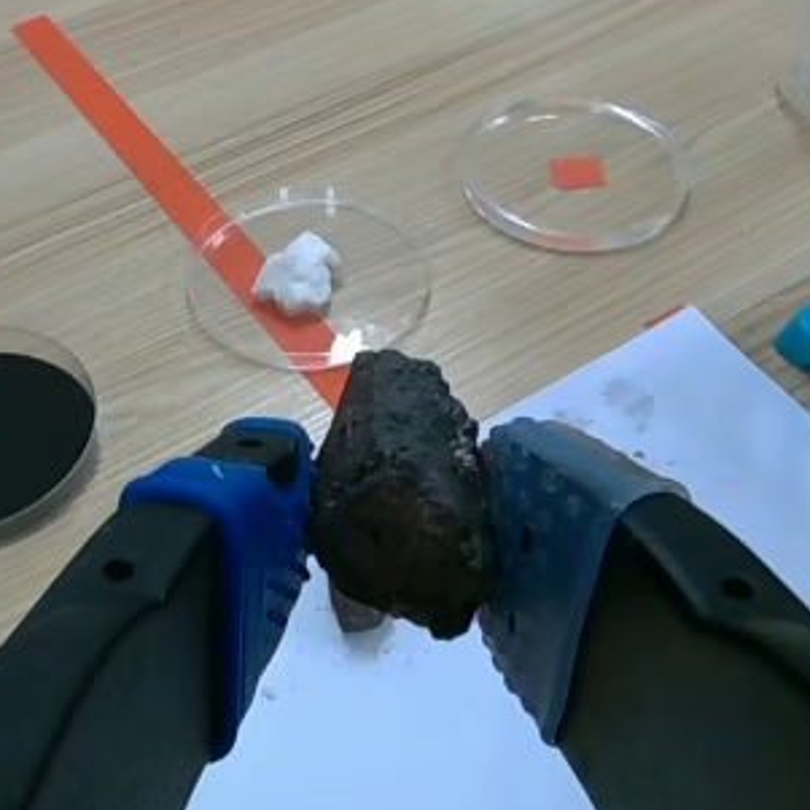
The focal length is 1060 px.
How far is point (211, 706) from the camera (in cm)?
12.2
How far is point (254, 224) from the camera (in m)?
0.425
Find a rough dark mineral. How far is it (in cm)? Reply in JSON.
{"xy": [402, 491], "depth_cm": 13.6}
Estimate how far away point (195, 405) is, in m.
0.371
